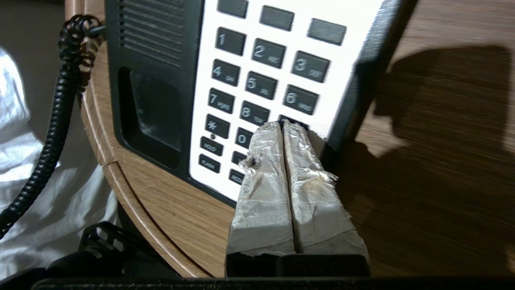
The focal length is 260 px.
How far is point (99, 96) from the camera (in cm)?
21.7
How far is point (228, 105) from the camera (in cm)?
13.0
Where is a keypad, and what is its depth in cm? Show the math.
Position in the image: (262, 83)
Opposite edges: (247, 80), (275, 89)
Size in pixels = √((275 − 247)² + (89 − 80)²) = 29 px
Physical size ≈ 1.4 cm
Depth = focal length × physical size / size in pixels = 260 × 1.4 / 29 = 12.6 cm
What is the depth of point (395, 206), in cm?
14.3
